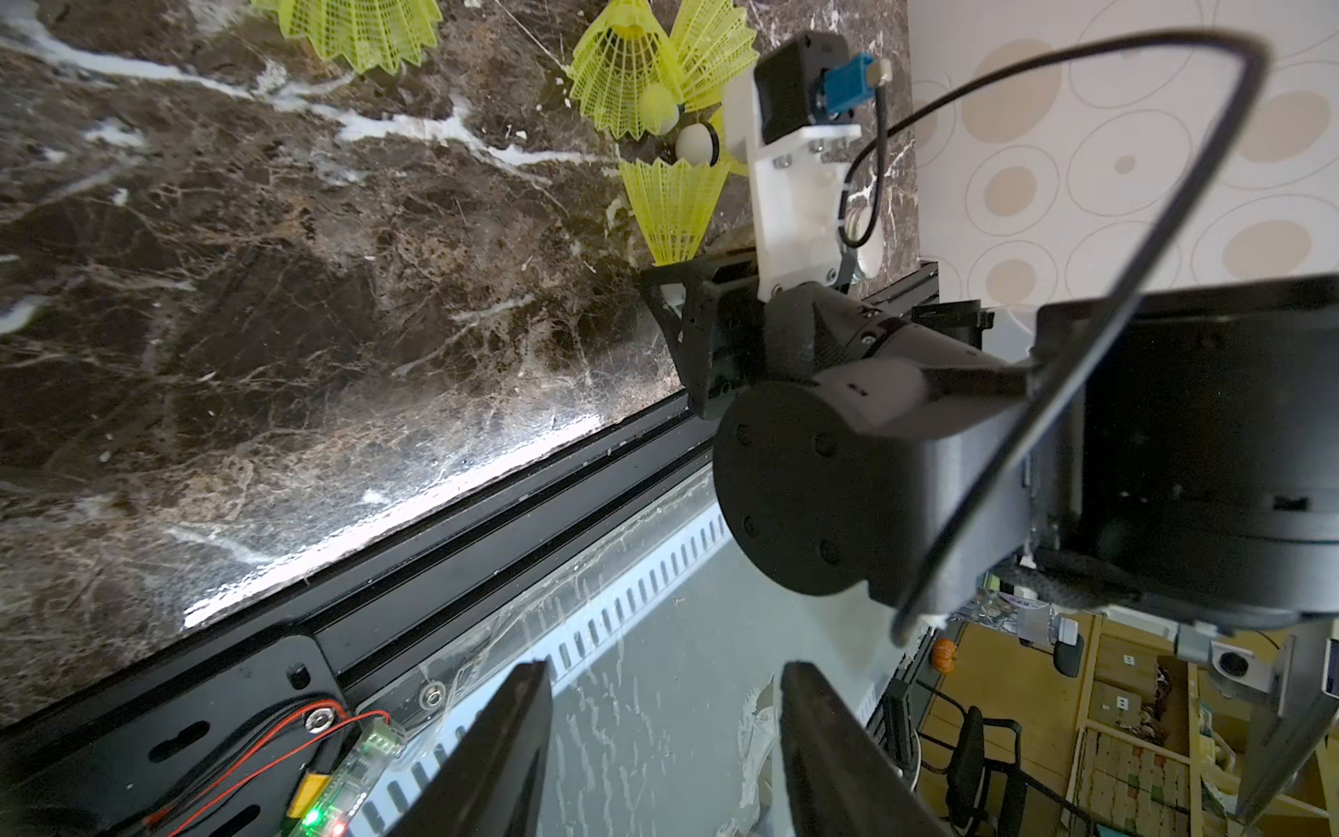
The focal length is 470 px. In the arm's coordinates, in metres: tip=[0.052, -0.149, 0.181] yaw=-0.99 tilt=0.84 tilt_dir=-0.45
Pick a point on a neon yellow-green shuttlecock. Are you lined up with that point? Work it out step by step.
Neon yellow-green shuttlecock: pixel (625, 56)
Where the gripper would land if lowered straight down: (407, 510)
Offset right in the image ≈ 0.112 m
Offset up in the image ≈ 0.227 m
Image right, in the arm's axes = (cos(yaw), sin(yaw)) = (cos(-0.99), sin(-0.99)) = (0.549, -0.836)
Image up, in the arm's axes = (-sin(yaw), cos(yaw)) = (0.836, 0.549)
Move = offset right × image right + offset up × image up = 0.112 × (0.549, -0.836) + 0.227 × (0.836, 0.549) = (0.251, 0.031) m
Target = tip + move = (0.052, -0.149) + (0.251, 0.031) = (0.303, -0.118) m
Length of the move = √(0.251² + 0.031²) = 0.253 m
Lined up (within 0.02 m)? 0.253 ≥ 0.02, so no
